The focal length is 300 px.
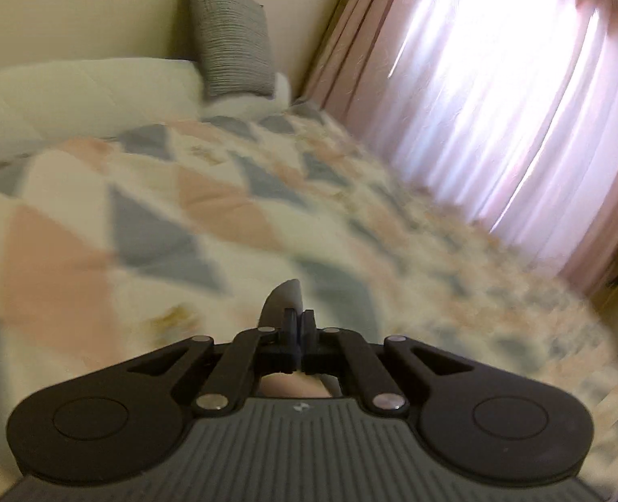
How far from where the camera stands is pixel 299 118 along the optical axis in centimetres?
93.7

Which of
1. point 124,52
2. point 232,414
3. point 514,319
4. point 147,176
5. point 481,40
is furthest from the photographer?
point 481,40

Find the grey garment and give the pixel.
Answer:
(285, 300)

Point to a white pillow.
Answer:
(85,94)

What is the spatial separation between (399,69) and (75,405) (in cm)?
188.1

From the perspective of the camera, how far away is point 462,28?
3.915ft

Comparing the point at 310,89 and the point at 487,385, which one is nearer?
the point at 487,385

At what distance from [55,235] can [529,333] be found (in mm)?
984

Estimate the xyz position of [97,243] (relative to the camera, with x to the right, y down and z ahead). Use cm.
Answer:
(-20.8, -0.5, 24.2)

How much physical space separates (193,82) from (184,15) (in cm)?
25.5

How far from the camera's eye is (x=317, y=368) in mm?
98

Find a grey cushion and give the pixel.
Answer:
(236,42)

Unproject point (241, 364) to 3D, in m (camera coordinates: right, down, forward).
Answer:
(-0.018, 0.031, 0.077)

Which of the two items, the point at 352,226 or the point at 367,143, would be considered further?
the point at 367,143

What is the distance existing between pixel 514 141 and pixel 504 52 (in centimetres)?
54.7

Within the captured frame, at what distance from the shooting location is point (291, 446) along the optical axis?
0.05 metres

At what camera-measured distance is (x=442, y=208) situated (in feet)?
3.76

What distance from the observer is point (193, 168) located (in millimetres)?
438

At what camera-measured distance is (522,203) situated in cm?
153.5

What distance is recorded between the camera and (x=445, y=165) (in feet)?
5.41
